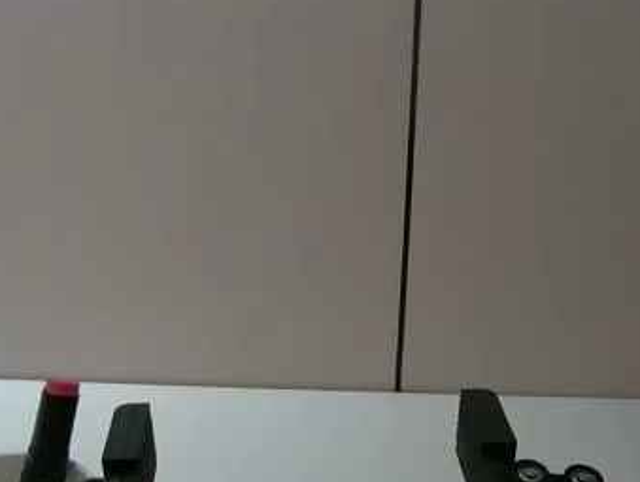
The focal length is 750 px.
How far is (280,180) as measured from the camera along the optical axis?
49.2 cm

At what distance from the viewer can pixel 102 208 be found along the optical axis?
507 mm

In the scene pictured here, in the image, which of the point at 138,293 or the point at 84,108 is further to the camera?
the point at 138,293

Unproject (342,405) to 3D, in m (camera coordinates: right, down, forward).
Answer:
(0.016, 0.117, 0.540)

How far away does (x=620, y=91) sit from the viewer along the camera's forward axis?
0.458 metres

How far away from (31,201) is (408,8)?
0.285 metres

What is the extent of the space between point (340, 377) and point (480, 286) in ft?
0.398

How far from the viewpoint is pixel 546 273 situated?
0.508m

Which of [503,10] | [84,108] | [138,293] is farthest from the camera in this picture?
[138,293]

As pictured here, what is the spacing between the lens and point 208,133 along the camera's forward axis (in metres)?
0.482

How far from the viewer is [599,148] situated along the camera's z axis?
473mm

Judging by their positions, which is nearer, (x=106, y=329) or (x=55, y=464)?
(x=55, y=464)

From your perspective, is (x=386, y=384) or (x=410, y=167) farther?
(x=386, y=384)

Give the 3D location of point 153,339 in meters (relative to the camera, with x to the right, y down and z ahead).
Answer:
(-0.122, 0.072, 0.546)

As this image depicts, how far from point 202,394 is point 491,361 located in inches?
8.28

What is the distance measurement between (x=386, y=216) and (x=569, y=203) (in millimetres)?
118

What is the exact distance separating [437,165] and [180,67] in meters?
0.176

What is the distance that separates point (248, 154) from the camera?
1.594 feet

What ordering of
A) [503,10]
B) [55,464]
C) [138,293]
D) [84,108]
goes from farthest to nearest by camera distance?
[138,293]
[84,108]
[503,10]
[55,464]

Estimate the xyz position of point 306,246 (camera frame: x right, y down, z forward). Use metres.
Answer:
(-0.009, 0.003, 0.510)

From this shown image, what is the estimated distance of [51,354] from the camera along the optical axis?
21.90 inches

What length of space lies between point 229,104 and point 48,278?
188mm

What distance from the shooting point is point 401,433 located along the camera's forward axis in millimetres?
514
